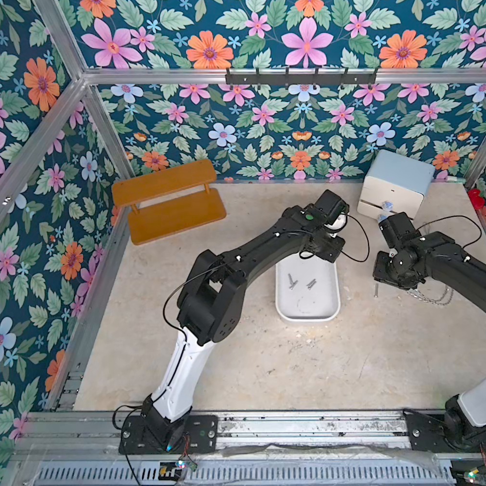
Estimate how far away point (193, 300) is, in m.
0.57
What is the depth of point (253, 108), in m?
1.05
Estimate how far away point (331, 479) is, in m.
0.70
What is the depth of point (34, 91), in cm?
80.5
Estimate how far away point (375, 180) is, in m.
1.02
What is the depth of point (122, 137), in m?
1.12
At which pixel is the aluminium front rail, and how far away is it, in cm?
(290, 449), 73.2 cm
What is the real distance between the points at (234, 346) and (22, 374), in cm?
46.2
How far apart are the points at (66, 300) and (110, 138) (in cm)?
48.8
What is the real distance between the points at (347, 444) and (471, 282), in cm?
45.3
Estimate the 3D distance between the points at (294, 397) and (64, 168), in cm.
80.7
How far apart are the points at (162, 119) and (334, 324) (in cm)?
77.5
